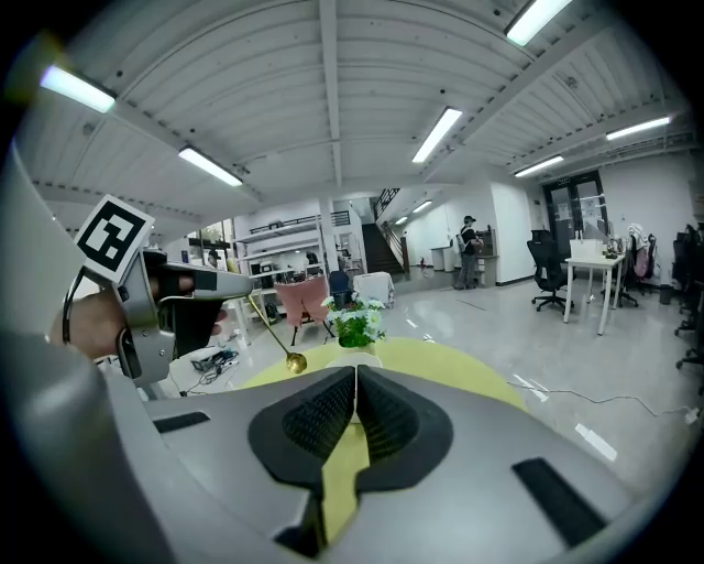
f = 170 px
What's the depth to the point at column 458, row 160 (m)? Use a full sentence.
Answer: The camera is separated from the point at column 458, row 160 by 2.95 metres.
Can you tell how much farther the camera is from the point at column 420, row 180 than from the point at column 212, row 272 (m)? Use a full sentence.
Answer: In this image, the point at column 420, row 180 is behind the point at column 212, row 272 by roughly 3.62 metres.
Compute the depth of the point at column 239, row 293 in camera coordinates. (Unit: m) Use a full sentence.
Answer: Relative to the camera, the point at column 239, row 293 sits at a depth of 0.17 metres.
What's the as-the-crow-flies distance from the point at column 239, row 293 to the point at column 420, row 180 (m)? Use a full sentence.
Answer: distance from the point at column 239, row 293 to the point at column 420, row 180 is roughly 4.86 metres
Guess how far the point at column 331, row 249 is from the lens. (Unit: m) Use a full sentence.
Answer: The depth of the point at column 331, row 249 is 3.96 metres.
